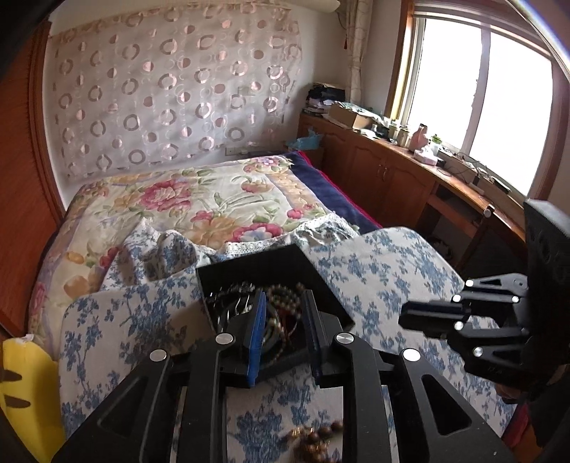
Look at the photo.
how far past the surface at x=270, y=321 is the surface at x=428, y=156, depth-wise
(Unit: centimeters)
90.7 cm.

how far past the surface at x=118, y=341 is the surface at x=330, y=185, depth-wise
(Unit: centimeters)
99.1 cm.

how far past the surface at x=156, y=289 is the surface at x=130, y=201, depth-wise
(Unit: centimeters)
62.6 cm.

Quick check: how far is the surface at x=270, y=321 from the surface at x=428, y=156 (centimeters)?
146.7 cm.

For this image, determine the depth of the surface at x=205, y=182. (Unit: centimeters)
106.6 cm.

